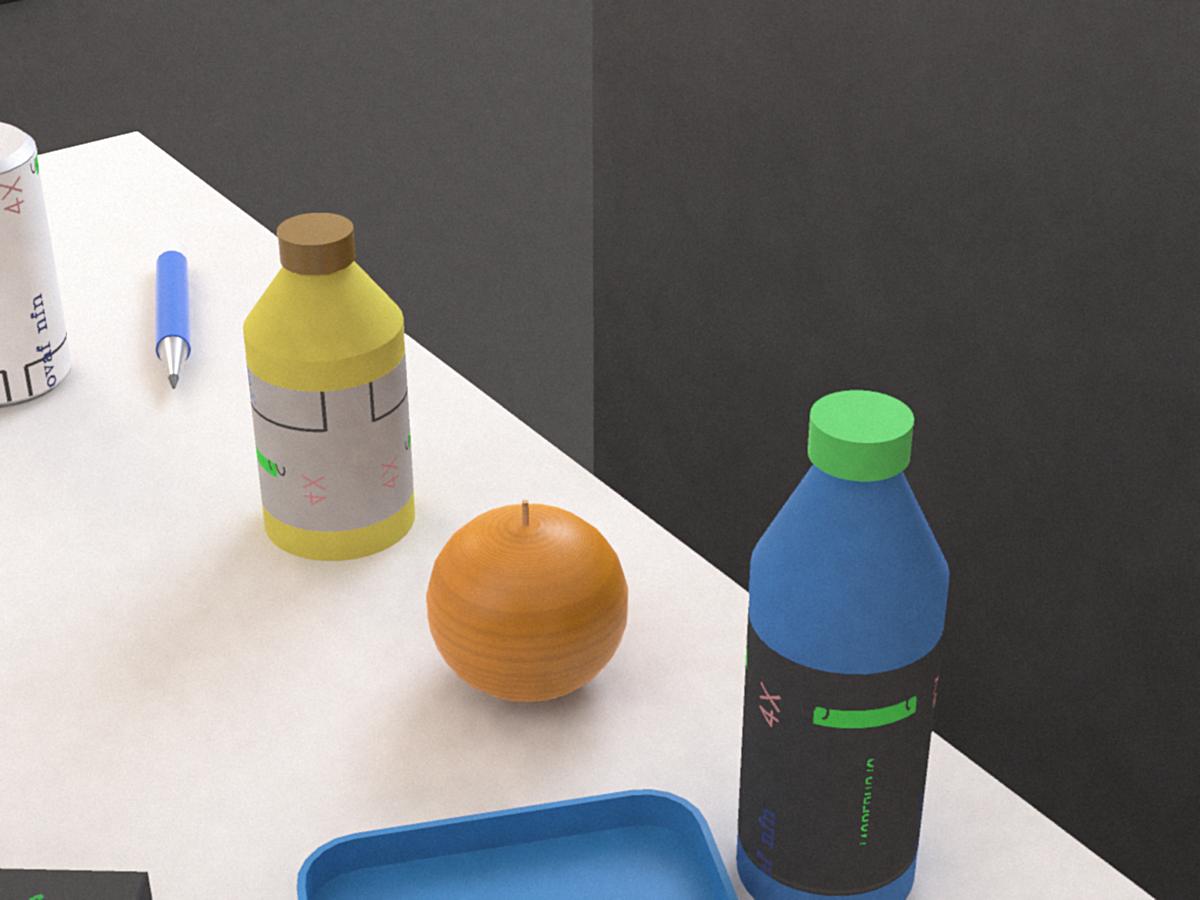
<question>the surface at x=441, y=199 further from lens than the bottle at x=329, y=399
Answer yes or no.</question>
<answer>yes</answer>
<question>Is the surface at x=320, y=86 more remote from the camera than the marker at x=172, y=308? Answer yes or no.</question>
<answer>yes</answer>
<question>From where this photo was taken, how far away is the surface at x=371, y=130 (m)? Answer in a sentence.</question>
<answer>It's about 2.79 m away.</answer>
<question>Is it more than 8 m from the camera to the surface at x=500, y=17? Answer yes or no.</question>
<answer>no</answer>
<question>whether the surface at x=513, y=110 is farther from the viewer than the surface at x=886, y=539
Answer yes or no.</question>
<answer>yes</answer>
<question>Need depth of the surface at x=561, y=824 from the camera. Give it in m. Answer in a sentence.</question>
<answer>The depth is 0.66 m.</answer>
